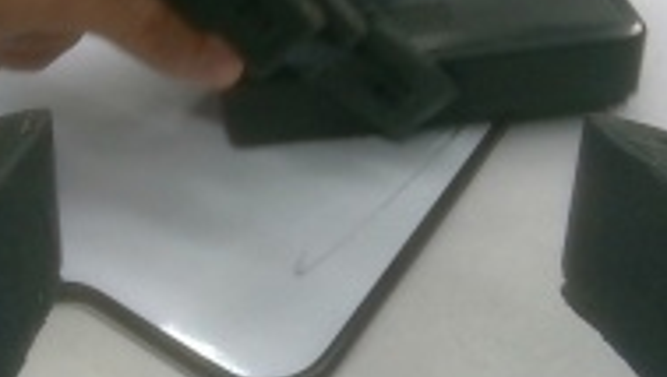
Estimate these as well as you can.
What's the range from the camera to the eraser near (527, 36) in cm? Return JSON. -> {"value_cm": 22.8}
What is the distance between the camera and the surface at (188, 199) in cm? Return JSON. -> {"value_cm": 22.9}
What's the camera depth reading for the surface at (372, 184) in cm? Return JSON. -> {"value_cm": 22.8}
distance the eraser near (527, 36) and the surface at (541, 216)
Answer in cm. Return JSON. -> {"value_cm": 5.2}
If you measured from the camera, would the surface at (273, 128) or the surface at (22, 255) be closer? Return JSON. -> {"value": "surface at (22, 255)"}
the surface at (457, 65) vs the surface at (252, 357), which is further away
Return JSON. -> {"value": "surface at (457, 65)"}
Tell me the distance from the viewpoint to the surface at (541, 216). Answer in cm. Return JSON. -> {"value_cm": 22.1}
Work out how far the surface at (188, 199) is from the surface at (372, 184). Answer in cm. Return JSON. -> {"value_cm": 5.5}
